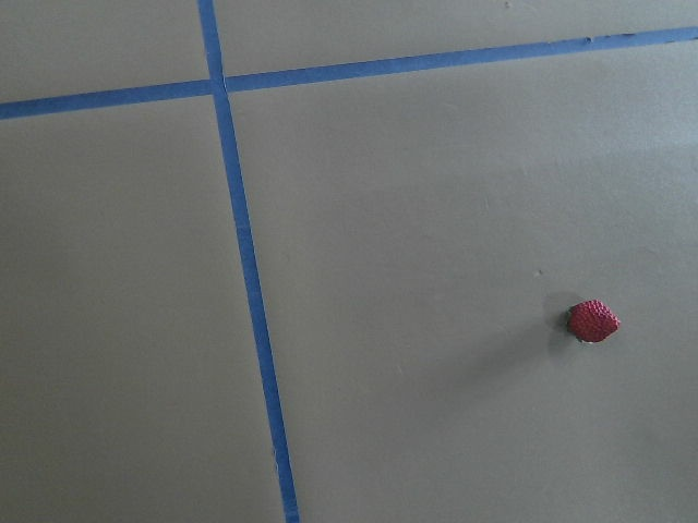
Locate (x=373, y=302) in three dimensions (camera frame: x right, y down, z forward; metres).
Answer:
(0.017, 0.026, 0.352)

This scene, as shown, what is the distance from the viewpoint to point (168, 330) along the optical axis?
334 mm

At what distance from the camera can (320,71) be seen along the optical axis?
0.34 metres

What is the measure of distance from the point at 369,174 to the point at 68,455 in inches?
10.70

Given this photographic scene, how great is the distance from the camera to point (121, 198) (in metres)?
0.33

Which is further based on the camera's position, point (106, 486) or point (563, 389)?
point (563, 389)

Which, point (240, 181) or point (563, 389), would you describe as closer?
point (240, 181)

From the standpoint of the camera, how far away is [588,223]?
37.1 centimetres

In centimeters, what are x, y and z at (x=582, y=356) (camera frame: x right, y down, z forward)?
(17.3, 6.9, 37.7)

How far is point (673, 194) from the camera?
0.38 meters

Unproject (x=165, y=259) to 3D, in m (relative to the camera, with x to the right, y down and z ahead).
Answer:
(-0.120, -0.003, 0.331)

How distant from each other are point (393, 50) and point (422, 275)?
154mm

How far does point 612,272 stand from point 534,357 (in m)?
0.09

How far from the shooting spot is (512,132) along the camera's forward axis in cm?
35.8

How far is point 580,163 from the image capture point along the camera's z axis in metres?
0.37

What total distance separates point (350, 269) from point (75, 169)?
0.19 metres

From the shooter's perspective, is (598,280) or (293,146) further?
(598,280)

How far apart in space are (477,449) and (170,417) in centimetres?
21.7

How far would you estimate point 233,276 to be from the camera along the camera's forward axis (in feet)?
1.11

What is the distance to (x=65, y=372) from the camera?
1.072ft

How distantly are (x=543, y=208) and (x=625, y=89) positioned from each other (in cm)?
10.6
